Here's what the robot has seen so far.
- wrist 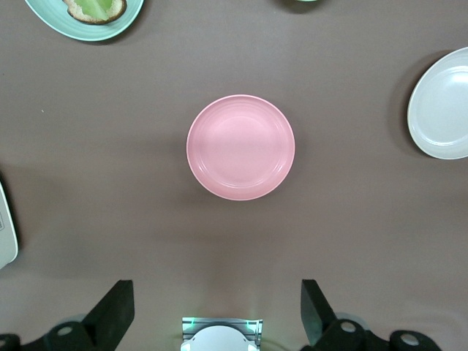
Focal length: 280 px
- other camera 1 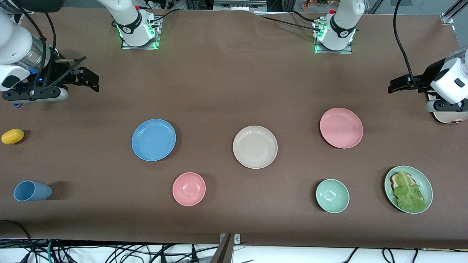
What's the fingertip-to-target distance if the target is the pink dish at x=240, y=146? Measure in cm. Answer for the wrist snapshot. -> 39.1 cm
